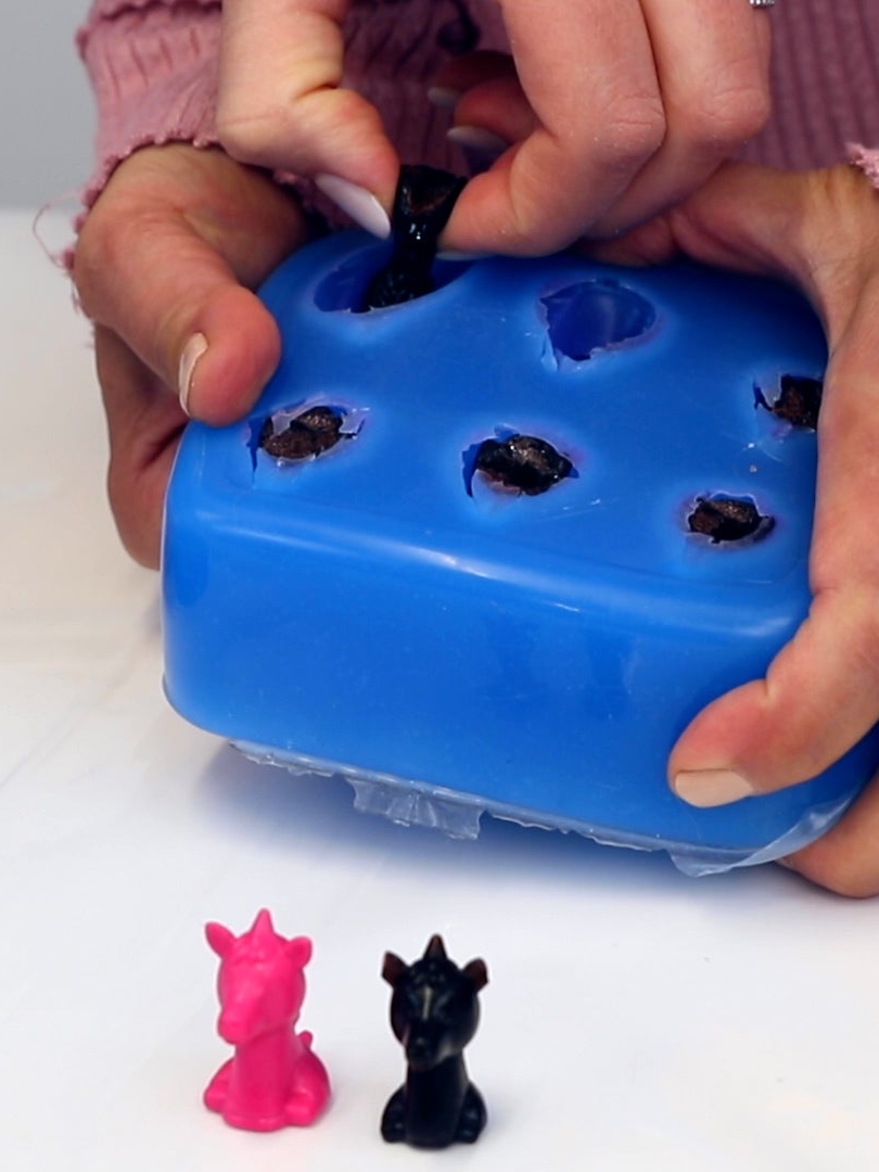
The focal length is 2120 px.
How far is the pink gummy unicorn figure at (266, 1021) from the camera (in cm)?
47.3
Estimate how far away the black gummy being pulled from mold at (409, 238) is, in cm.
63.2
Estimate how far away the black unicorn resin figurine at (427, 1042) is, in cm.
45.9
